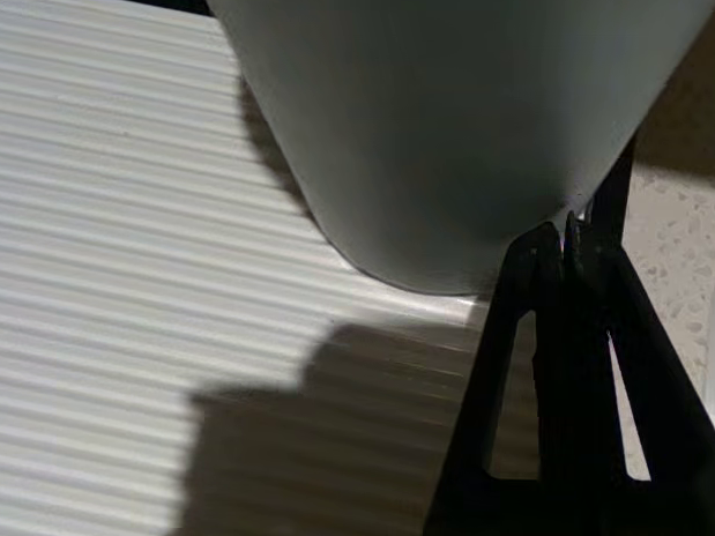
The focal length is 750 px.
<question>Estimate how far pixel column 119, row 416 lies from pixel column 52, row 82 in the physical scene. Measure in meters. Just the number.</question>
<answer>0.08</answer>
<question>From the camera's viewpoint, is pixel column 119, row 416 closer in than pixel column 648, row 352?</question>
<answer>no</answer>
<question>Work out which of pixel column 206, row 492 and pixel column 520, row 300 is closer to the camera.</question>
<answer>pixel column 520, row 300</answer>
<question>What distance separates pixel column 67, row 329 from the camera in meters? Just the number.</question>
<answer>0.15</answer>
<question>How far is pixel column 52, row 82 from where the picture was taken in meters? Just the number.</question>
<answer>0.18</answer>
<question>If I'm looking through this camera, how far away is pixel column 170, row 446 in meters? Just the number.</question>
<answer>0.14</answer>
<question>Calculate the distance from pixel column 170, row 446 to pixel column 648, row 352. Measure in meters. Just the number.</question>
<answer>0.09</answer>
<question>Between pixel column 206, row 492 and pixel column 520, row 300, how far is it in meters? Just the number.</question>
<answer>0.07</answer>
